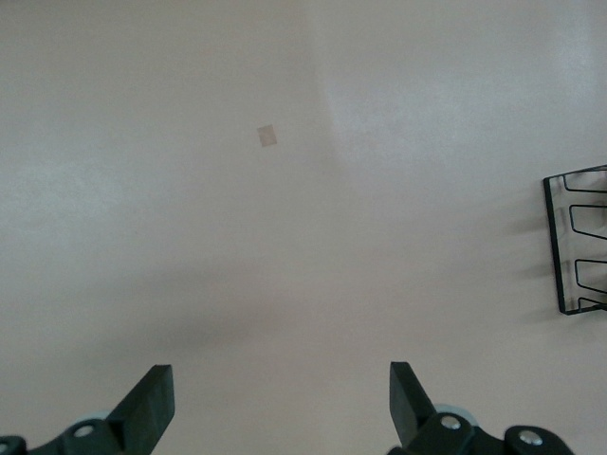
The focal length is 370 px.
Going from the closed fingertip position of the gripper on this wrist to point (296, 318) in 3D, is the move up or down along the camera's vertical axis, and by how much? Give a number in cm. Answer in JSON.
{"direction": "down", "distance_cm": 7.8}

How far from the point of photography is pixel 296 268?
1.910ft

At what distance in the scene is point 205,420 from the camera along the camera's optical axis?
608 millimetres

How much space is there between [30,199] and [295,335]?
46.4cm

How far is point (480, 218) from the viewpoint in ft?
1.895

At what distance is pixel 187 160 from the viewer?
1.842 feet

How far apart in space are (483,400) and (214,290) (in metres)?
0.481

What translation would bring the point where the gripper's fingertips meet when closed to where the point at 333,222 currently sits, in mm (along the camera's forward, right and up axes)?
(411, 52, 77)

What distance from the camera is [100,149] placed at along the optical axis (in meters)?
0.557

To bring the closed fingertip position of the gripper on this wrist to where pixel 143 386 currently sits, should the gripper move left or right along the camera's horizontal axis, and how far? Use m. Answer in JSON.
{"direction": "left", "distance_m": 0.048}

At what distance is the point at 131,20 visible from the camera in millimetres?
537

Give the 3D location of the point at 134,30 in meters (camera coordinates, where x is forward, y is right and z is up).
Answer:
(0.538, -0.255, 0.297)

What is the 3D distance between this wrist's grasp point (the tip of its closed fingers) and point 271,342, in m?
0.448

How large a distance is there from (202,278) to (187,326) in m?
0.084

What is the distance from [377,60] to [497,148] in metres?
0.230

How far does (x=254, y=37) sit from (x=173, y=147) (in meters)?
0.205

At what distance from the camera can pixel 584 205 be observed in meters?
0.574

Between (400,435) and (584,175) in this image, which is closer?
(400,435)

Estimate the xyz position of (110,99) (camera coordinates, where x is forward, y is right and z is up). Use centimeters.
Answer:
(54.9, -29.5, 20.0)

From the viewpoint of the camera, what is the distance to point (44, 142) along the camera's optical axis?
0.554 m

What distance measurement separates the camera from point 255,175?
1.856 ft

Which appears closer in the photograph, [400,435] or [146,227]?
[400,435]

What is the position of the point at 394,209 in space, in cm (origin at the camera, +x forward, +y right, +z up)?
(57.5, 13.7, 3.4)

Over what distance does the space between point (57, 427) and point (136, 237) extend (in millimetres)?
350

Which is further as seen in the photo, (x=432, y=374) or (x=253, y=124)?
(x=432, y=374)
